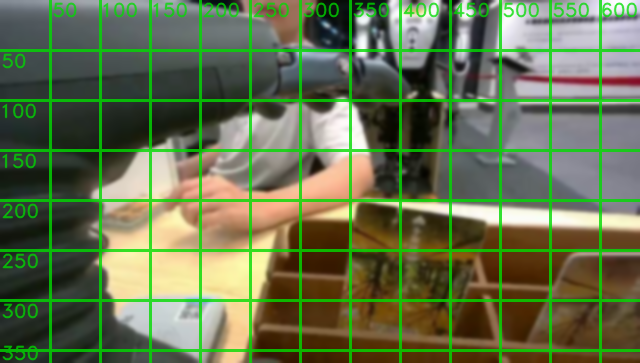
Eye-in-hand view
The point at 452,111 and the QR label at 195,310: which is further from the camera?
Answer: point at 452,111
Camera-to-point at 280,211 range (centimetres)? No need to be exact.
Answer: 46
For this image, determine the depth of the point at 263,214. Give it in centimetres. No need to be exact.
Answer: 44
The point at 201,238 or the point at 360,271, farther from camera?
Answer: point at 201,238
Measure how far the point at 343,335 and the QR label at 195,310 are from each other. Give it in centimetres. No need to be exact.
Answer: 18
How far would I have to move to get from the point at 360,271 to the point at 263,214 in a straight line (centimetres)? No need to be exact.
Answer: 31
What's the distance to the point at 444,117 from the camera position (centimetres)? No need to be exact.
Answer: 205
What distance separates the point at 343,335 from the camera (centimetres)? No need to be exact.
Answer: 13
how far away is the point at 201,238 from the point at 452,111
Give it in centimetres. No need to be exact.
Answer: 182
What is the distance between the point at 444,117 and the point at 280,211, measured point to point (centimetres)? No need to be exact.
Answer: 185
